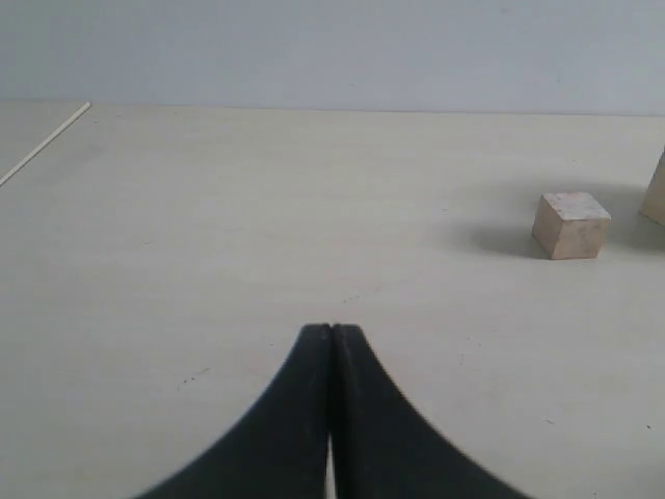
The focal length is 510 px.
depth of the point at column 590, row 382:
32.3 cm.
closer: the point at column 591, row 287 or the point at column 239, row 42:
The point at column 591, row 287.
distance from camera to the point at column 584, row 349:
34.3 cm.
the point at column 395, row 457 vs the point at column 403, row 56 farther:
The point at column 403, row 56.
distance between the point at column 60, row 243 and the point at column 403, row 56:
42.9 cm.
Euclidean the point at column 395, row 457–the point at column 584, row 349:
32.3 cm.
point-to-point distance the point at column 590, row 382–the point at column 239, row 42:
51.9 cm.
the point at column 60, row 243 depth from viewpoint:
44.1 cm.
